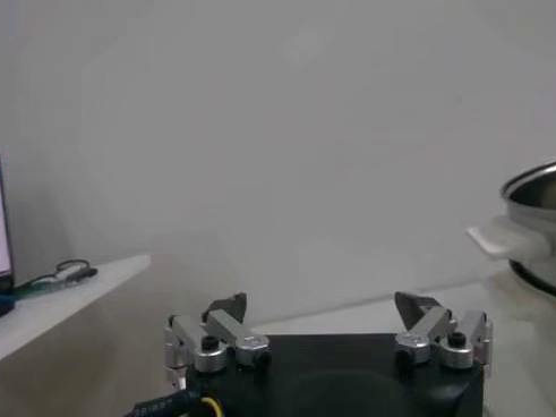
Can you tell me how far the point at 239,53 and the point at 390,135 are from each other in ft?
0.985

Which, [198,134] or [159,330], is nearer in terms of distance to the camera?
[198,134]

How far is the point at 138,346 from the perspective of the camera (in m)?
0.822

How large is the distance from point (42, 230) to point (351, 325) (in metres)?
0.671

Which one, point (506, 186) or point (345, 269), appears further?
point (345, 269)

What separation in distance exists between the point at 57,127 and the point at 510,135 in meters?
0.844

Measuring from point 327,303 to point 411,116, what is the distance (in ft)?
1.241

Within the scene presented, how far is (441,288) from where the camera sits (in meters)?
0.663

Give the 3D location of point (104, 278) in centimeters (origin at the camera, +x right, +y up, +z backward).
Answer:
(-26.2, -10.6, -57.9)

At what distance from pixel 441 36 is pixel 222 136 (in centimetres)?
41.0

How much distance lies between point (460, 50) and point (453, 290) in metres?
0.409

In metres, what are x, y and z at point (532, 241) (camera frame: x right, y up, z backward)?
(0.205, -0.027, -0.284)

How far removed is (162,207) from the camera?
0.749 meters

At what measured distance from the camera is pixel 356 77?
2.061 feet

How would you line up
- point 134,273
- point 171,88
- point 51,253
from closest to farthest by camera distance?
point 134,273, point 171,88, point 51,253

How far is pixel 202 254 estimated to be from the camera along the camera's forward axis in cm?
75.1

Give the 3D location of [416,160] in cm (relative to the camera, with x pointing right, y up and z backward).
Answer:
(24.2, 8.4, -63.5)

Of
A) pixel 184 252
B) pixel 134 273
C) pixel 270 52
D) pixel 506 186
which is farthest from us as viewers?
pixel 184 252

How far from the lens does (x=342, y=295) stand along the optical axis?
2.331 feet

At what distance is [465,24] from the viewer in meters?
0.579

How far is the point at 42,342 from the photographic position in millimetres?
871

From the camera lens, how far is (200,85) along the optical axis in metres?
0.685
